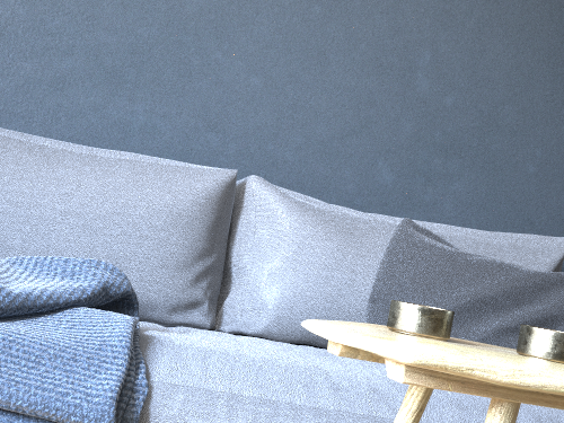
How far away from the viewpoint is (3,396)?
4.89 ft

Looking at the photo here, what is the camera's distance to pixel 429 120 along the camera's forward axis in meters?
2.79

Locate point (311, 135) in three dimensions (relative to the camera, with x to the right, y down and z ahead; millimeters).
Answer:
(78, -202, 2698)

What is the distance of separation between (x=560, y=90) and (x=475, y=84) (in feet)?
0.84

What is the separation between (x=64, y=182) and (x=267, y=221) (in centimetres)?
48

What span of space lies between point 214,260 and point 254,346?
1.20ft

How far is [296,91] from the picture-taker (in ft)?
8.81

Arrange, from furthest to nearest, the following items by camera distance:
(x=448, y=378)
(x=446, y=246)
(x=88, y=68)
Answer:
(x=88, y=68), (x=446, y=246), (x=448, y=378)

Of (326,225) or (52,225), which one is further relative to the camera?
(326,225)

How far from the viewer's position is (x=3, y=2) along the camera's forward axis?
247cm

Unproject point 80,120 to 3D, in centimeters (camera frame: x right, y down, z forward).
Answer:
(-51, -23, 253)

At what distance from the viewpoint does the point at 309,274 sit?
2284 mm

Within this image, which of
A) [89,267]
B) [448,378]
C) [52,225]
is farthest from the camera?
[52,225]

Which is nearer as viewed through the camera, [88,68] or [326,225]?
[326,225]

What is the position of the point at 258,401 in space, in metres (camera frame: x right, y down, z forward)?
(-0.04, 0.32, 1.71)

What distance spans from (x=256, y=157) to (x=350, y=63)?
1.19ft

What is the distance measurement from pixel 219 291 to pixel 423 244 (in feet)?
1.60

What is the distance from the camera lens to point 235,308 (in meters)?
2.33

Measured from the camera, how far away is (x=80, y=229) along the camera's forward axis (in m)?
2.13

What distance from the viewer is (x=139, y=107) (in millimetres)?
2569

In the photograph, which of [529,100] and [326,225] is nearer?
[326,225]

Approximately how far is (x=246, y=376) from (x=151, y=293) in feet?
1.63

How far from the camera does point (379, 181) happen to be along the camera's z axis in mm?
2752
